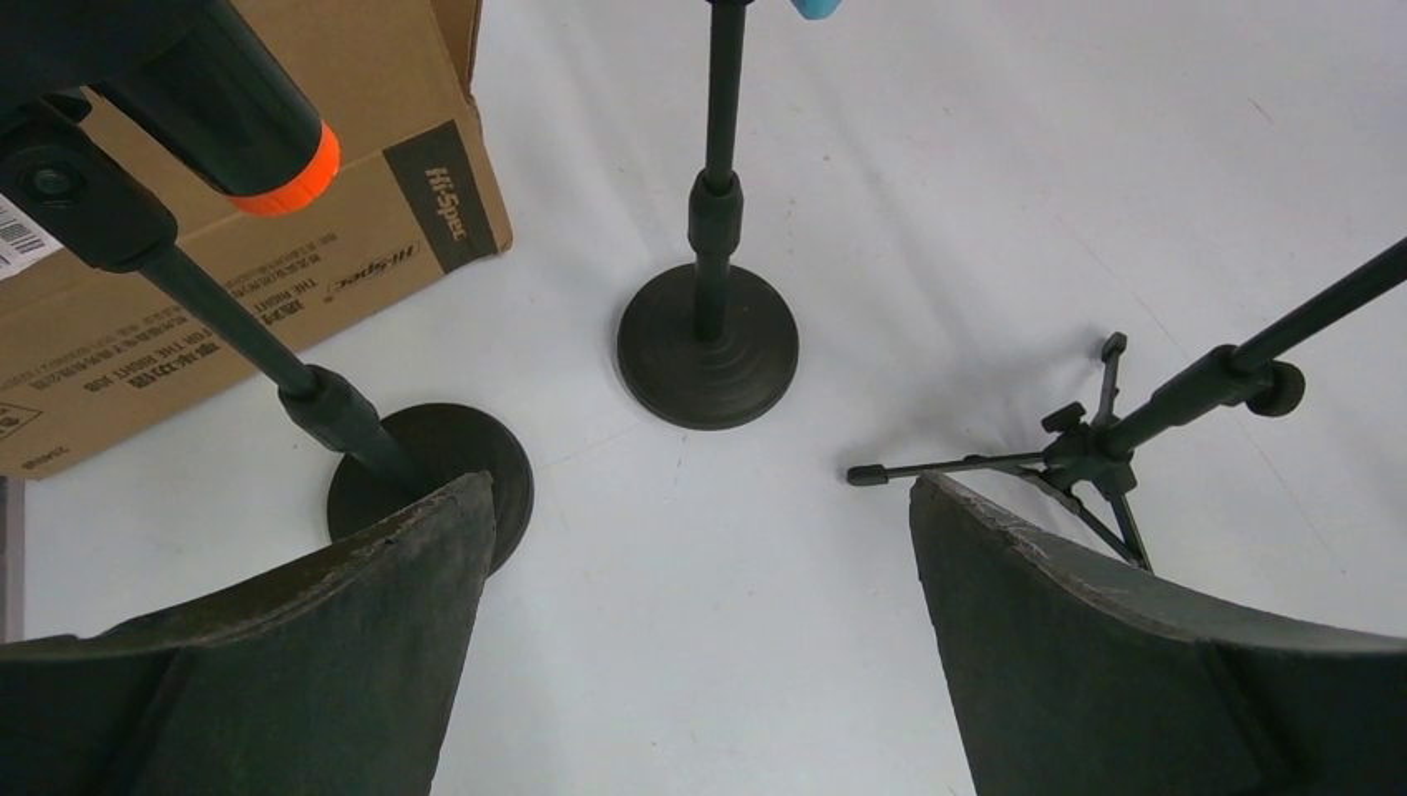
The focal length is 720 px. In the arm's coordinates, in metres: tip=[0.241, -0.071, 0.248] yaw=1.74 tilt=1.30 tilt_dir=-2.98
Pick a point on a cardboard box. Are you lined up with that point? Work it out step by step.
Cardboard box: at (110, 360)
Where the gripper would land if it went straight down: (701, 630)
Gap right in the image ≈ -0.288 m
Gap up in the image ≈ 0.117 m
Image right, in the arm's axes = (cos(yaw), sin(yaw)) = (cos(1.74), sin(1.74)) = (-0.168, 0.986)
Image up, in the arm's axes = (-sin(yaw), cos(yaw)) = (-0.986, -0.168)
Move = gap right · image right + gap up · image up = -0.288 · (-0.168, 0.986) + 0.117 · (-0.986, -0.168) = (-0.067, -0.304) m
Goal = tip + move = (0.241, -0.071) + (-0.067, -0.304) = (0.174, -0.375) m
Length of the move = √((-0.067)² + (-0.304)²) = 0.311 m
Lined up (within 0.02 m)? 0.311 ≥ 0.02, so no
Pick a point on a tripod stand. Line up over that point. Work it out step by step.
Tripod stand: at (1238, 377)
Where the gripper would land if it went straight down: (701, 630)
Gap right in the image ≈ 0.197 m
Gap up in the image ≈ 0.069 m
Image right, in the arm's axes = (cos(yaw), sin(yaw)) = (cos(1.74), sin(1.74)) = (-0.168, 0.986)
Image up, in the arm's axes = (-sin(yaw), cos(yaw)) = (-0.986, -0.168)
Move = gap right · image right + gap up · image up = 0.197 · (-0.168, 0.986) + 0.069 · (-0.986, -0.168) = (-0.101, 0.183) m
Goal = tip + move = (0.241, -0.071) + (-0.101, 0.183) = (0.140, 0.112) m
Length of the move = √((-0.101)² + 0.183²) = 0.209 m
Lined up before the move (within 0.02 m)? 0.209 ≥ 0.02, so no
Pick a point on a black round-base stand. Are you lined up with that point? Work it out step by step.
Black round-base stand: at (705, 339)
Where the gripper would land if it went straight down: (701, 630)
Gap right in the image ≈ 0.003 m
Gap up in the image ≈ 0.160 m
Image right, in the arm's axes = (cos(yaw), sin(yaw)) = (cos(1.74), sin(1.74)) = (-0.168, 0.986)
Image up, in the arm's axes = (-sin(yaw), cos(yaw)) = (-0.986, -0.168)
Move = gap right · image right + gap up · image up = 0.003 · (-0.168, 0.986) + 0.160 · (-0.986, -0.168) = (-0.158, -0.024) m
Goal = tip + move = (0.241, -0.071) + (-0.158, -0.024) = (0.083, -0.095) m
Length of the move = √((-0.158)² + (-0.024)²) = 0.160 m
Lined up (within 0.02 m)? 0.160 ≥ 0.02, so no
